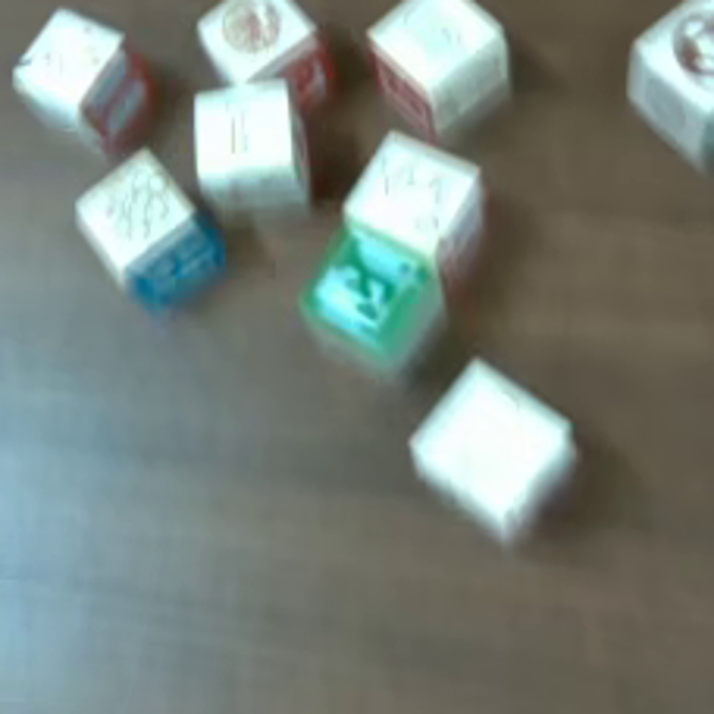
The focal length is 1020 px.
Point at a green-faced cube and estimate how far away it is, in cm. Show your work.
Location: (377, 292)
Edges: (346, 356), (404, 252)
Span in the image = √((404 - 346)² + (356 - 252)²) = 119 px
Actual span ≈ 3.4 cm
Depth = focal length · actual span / span in the image = 1020 · 3.4 / 119 = 29.1 cm
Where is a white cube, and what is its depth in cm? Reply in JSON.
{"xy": [709, 57], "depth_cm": 28.4}
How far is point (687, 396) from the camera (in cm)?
28.1
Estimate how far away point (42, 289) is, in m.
0.35
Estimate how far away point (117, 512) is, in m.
0.31
